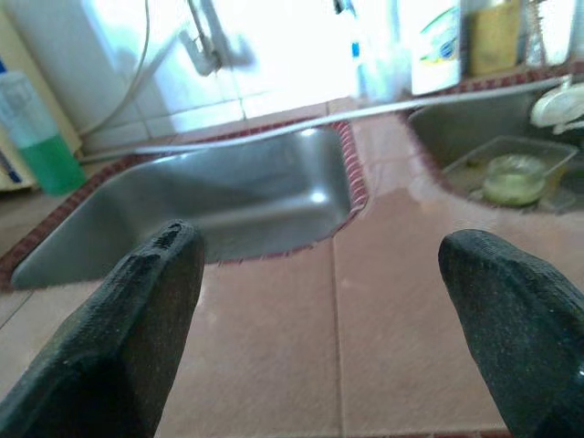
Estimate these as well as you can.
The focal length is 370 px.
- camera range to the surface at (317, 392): 199 millimetres
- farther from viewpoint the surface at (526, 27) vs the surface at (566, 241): The surface at (526, 27)
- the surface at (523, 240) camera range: 257 millimetres
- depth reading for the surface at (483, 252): 82 millimetres
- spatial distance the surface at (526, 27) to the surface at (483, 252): 613 millimetres
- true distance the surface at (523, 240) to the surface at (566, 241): 25 millimetres
